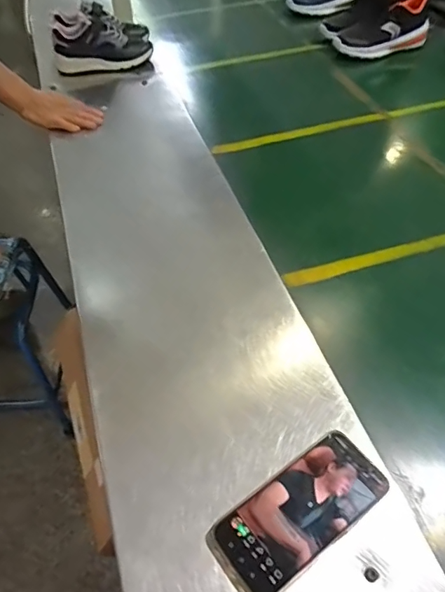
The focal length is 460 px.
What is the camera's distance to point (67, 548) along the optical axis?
991 mm

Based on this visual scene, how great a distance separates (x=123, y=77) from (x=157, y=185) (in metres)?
0.438

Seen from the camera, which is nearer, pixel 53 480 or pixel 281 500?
pixel 281 500

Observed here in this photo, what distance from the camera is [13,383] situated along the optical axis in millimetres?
1332

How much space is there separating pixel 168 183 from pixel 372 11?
2.092 feet

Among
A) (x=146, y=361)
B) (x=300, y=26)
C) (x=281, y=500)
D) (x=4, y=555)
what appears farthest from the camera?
(x=300, y=26)

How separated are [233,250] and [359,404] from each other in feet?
1.098

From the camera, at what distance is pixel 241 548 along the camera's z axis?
15.37 inches

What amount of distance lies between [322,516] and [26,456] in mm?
977

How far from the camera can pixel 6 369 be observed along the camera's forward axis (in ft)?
4.297

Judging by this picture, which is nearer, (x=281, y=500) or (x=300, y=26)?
(x=281, y=500)

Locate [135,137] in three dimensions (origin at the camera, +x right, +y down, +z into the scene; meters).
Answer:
(-0.154, -0.278, 0.819)

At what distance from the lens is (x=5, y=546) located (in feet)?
3.276

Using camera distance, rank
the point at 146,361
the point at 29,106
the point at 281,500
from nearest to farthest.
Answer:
1. the point at 281,500
2. the point at 146,361
3. the point at 29,106

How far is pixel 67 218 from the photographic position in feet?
2.335

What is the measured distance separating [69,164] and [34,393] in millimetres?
693

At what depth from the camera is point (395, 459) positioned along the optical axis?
47.6cm

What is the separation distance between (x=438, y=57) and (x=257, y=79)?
0.480 m

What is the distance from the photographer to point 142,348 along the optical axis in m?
0.705

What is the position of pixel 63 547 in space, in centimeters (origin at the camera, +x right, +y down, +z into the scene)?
(-35.9, 56.9, 99.5)

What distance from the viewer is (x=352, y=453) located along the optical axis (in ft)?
1.456

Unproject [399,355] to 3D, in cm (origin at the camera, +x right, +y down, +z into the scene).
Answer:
(21.5, 7.3, 56.2)

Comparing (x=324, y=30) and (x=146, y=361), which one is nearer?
(x=146, y=361)
